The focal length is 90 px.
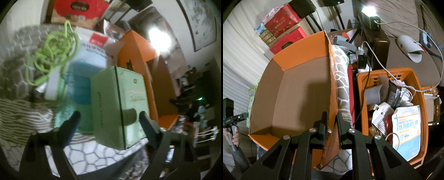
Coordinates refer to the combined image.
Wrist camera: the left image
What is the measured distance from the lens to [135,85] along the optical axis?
0.132 m

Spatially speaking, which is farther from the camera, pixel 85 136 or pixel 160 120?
pixel 160 120

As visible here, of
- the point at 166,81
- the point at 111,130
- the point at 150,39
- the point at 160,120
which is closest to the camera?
the point at 111,130

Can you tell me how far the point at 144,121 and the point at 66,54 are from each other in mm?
182

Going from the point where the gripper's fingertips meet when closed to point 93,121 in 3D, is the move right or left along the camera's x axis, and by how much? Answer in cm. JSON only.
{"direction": "left", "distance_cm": 2.9}

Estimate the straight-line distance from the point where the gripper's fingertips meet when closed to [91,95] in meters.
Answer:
0.050

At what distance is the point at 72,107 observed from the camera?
142 millimetres

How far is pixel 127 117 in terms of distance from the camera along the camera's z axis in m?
0.106

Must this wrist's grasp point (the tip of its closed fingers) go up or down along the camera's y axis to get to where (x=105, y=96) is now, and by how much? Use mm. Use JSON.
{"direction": "up", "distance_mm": 24}

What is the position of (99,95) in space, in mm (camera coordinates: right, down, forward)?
(-17, 10, 136)

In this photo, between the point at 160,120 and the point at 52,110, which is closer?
the point at 52,110

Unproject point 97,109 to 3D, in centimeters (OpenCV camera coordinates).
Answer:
(-1.9, 3.3, 13.6)

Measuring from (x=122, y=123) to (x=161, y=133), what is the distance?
5.0cm

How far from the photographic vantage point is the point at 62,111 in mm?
132

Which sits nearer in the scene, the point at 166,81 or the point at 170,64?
the point at 166,81

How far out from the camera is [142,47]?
0.297m

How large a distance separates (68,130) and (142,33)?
0.930m

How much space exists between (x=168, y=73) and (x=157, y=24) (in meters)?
0.726

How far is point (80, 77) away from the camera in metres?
0.163

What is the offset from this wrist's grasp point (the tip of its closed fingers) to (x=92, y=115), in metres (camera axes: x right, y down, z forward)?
(-0.032, 0.014, 0.022)

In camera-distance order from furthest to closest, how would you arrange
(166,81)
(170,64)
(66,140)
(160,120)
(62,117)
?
1. (170,64)
2. (166,81)
3. (160,120)
4. (62,117)
5. (66,140)

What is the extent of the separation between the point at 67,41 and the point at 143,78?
171mm

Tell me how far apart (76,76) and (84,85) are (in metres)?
0.025

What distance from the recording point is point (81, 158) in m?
0.127

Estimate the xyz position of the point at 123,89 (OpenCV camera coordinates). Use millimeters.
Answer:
(18, 1, 114)

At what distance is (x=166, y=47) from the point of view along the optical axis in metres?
0.879

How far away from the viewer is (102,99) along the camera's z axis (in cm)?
12.7
